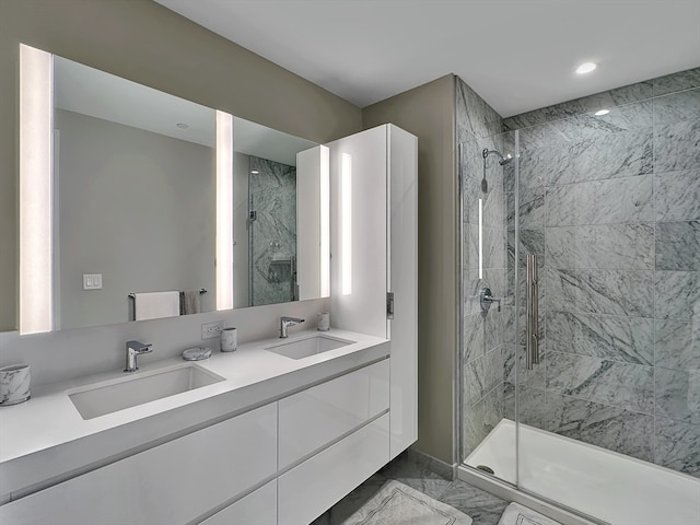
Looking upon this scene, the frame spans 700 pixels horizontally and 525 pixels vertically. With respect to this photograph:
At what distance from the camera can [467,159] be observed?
2246mm

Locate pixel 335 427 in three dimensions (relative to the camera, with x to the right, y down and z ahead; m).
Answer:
(-0.07, 0.79, 1.64)

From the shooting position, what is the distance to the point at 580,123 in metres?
2.24

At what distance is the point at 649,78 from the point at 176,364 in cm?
323

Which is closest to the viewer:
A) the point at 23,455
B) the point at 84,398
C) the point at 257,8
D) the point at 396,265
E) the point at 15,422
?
the point at 23,455

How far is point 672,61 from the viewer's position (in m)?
2.02

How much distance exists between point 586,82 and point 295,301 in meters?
2.39

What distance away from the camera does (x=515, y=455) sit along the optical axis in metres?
2.07

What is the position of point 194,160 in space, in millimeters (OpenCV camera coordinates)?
(-760, -498, 1664)

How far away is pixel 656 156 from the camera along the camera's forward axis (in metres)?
2.02

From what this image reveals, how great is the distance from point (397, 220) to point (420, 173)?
0.47m

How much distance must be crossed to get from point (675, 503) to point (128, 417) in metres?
2.72

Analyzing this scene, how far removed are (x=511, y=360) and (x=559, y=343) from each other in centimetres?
51

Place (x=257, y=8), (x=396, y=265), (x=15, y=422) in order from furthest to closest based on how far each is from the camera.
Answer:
(x=396, y=265) > (x=257, y=8) > (x=15, y=422)

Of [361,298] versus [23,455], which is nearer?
[23,455]

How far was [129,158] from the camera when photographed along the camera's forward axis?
4.75 ft

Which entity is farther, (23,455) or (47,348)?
(47,348)

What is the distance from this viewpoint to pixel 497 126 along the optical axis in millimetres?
2771

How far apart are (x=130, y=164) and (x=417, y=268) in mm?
1636

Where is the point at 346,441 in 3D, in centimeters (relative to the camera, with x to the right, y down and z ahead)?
(-2, 89, 171)

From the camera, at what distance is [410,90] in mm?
2359

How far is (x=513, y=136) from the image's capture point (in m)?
2.15

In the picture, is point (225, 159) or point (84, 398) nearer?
point (84, 398)
